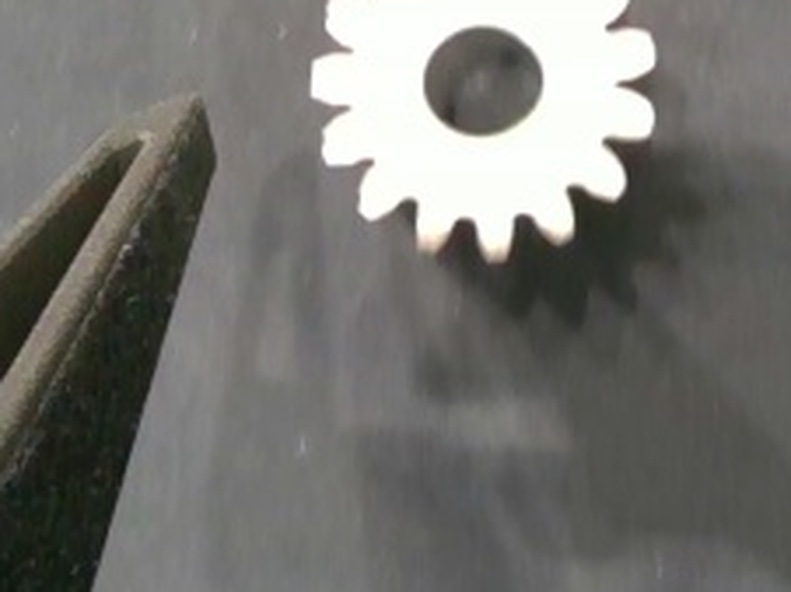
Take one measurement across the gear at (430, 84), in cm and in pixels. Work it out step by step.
True size: about 3.9 cm
Edge pixels: (313, 84), (628, 84)
Size in pixels = 628 - 313 = 315 px
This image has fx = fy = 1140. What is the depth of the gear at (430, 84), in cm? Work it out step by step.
Distance from the camera = focal length * true size / size in pixels = 1140 * 3.9 / 315 = 14.1 cm
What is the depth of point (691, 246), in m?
0.163
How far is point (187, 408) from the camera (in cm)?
16.4
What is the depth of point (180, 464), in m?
0.164
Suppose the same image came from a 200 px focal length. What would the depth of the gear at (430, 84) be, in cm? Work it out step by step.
Distance from the camera = focal length * true size / size in pixels = 200 * 3.9 / 315 = 2.5 cm
